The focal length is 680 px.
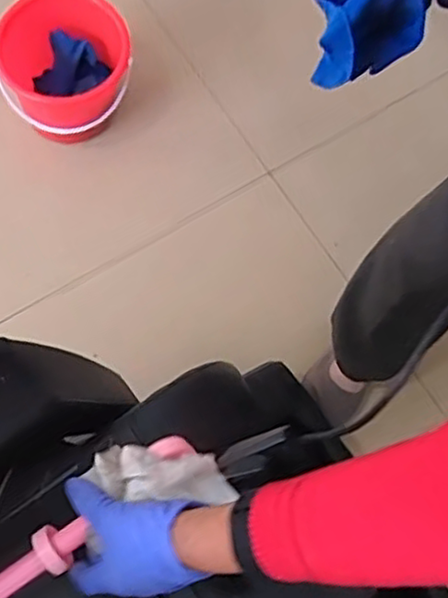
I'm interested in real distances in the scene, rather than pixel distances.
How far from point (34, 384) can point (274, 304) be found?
0.686m

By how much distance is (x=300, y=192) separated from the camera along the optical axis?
4.230 feet

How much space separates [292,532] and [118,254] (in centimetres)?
87.5

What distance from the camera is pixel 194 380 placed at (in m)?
0.723

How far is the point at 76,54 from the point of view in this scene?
1.227 m

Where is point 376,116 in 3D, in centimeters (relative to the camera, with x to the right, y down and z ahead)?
(27.8, -33.4, 136.9)

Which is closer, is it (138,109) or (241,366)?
(241,366)

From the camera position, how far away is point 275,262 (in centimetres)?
125.0

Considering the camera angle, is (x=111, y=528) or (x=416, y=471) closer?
(x=416, y=471)

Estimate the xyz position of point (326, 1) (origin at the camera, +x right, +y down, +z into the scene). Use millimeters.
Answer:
(82, -246, 616)

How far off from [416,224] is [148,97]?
735 millimetres

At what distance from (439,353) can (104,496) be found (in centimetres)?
84.3

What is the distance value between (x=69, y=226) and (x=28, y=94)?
0.763 ft

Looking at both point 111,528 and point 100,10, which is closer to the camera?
point 111,528

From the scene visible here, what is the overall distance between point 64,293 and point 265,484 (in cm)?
80.6

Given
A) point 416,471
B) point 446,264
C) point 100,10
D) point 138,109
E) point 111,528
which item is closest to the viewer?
point 416,471

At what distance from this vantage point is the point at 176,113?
1319mm

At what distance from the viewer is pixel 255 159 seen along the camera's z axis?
4.240 feet

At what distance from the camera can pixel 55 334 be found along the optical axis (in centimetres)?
115.9

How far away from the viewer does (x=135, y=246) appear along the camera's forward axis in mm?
1236

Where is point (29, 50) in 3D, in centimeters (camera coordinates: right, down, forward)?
(-33.9, -42.3, 119.2)

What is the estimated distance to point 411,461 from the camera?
1.211 feet

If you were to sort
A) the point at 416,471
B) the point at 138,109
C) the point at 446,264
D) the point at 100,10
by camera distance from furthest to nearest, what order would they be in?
1. the point at 138,109
2. the point at 100,10
3. the point at 446,264
4. the point at 416,471
